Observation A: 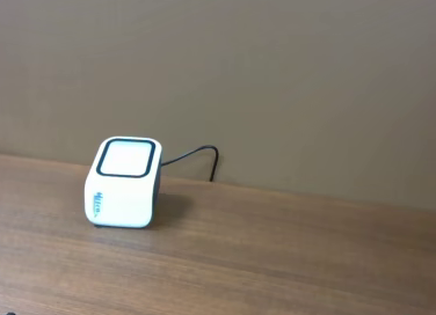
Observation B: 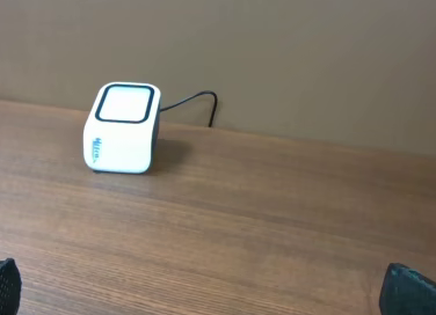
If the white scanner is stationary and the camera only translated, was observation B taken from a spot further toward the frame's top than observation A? No
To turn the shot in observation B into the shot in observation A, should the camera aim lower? No
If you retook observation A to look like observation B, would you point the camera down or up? Down
